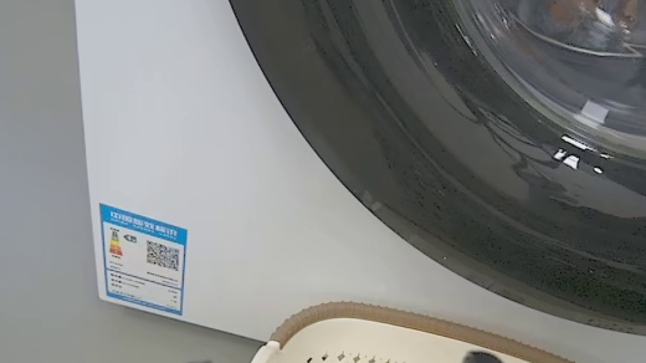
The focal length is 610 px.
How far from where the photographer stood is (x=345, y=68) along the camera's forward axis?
1.036 ft

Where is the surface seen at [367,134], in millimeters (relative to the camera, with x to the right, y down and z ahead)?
(23, -24, 332)

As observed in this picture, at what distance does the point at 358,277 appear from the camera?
0.450 meters

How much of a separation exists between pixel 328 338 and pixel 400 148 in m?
0.167

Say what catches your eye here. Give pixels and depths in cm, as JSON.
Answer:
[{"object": "machine", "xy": [185, 82], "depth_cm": 37.0}, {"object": "door", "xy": [434, 144], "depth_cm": 33.1}]

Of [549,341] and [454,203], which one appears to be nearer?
[454,203]

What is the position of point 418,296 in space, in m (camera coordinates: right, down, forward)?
(0.070, 0.088, 0.451)

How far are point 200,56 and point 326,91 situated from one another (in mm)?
82

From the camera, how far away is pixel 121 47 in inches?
14.36

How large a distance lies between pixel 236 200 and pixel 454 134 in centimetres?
16.3

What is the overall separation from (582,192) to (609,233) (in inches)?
1.12

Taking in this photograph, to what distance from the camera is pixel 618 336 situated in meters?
0.447

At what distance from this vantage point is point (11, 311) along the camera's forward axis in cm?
50.3

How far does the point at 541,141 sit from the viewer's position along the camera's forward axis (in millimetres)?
331

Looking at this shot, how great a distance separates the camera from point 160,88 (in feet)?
1.232

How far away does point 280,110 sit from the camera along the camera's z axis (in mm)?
370

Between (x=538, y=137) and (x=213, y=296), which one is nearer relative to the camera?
(x=538, y=137)
